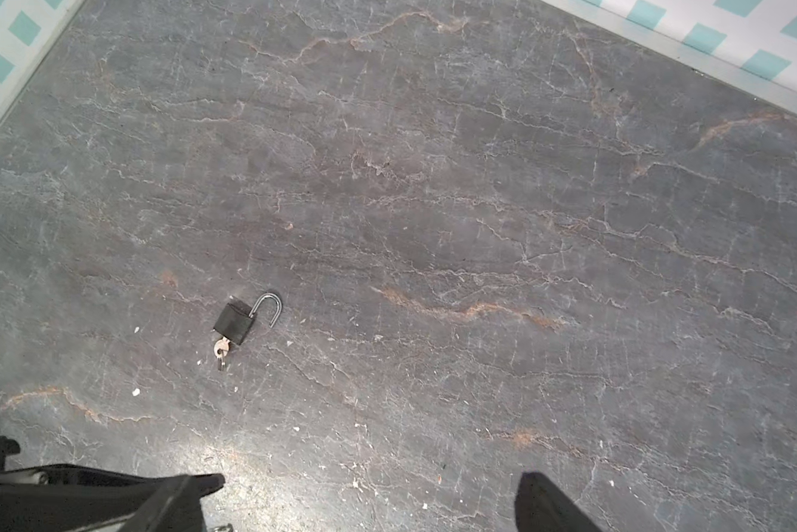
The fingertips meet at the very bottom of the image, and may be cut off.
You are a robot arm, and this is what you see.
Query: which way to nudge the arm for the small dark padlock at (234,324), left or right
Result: left
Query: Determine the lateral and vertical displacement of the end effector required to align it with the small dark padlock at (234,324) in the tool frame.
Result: left: 4.7 in, down: 5.2 in
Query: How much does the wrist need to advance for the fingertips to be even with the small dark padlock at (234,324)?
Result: roughly 10.9 in
